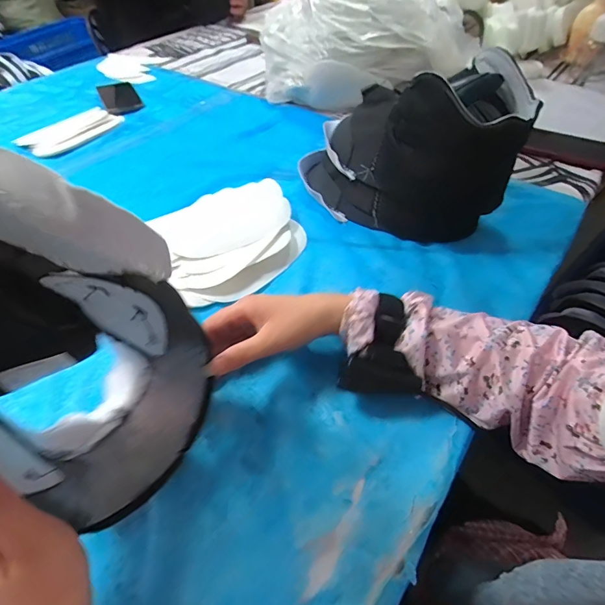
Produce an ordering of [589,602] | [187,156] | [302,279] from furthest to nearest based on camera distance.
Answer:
1. [187,156]
2. [302,279]
3. [589,602]

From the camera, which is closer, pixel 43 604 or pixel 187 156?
pixel 43 604

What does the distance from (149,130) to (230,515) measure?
683mm

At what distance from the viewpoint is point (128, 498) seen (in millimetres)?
271

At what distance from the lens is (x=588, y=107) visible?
0.59m

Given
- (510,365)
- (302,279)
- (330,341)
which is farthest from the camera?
(302,279)

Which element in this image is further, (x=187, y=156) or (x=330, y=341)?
(x=187, y=156)

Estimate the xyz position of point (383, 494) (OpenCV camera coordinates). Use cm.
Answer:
(6.6, 15.7, 30.4)

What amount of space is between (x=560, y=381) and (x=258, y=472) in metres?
0.25

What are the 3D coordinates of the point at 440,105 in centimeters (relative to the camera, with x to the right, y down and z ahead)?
(13.8, -19.7, 37.1)

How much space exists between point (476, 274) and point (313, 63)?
1.573 ft

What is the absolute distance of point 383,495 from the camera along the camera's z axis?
303 millimetres

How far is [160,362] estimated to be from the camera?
0.33m

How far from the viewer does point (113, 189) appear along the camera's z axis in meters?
0.57

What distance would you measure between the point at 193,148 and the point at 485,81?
472 mm

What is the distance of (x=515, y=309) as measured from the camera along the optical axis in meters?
0.42

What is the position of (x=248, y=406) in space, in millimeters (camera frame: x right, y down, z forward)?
(-51, 98, 351)

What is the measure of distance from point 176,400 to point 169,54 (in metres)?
0.99

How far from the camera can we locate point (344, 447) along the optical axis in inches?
12.90

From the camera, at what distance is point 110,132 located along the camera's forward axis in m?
0.70

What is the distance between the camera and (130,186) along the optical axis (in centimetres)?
58.8

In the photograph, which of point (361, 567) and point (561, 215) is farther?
point (561, 215)

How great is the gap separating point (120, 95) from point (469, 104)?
714 mm
